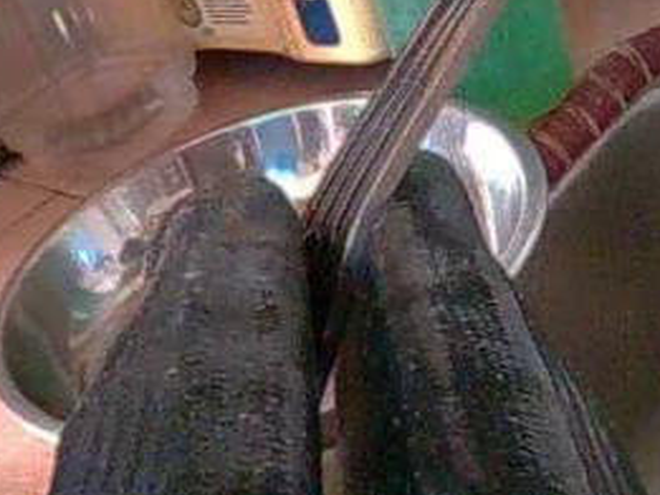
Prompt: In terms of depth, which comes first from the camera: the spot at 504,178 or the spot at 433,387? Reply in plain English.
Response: It's the spot at 433,387.

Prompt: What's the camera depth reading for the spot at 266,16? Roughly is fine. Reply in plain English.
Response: Somewhere near 15in.

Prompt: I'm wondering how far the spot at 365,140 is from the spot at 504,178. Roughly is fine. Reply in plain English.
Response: Approximately 7in.

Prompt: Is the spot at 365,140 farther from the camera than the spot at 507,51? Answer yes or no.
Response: No.

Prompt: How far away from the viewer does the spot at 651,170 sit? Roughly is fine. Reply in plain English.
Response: Approximately 14in.

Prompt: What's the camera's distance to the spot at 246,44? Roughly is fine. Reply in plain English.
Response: The spot at 246,44 sits about 16in away.

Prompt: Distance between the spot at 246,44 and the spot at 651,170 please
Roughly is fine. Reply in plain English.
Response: Around 6in, point to point.

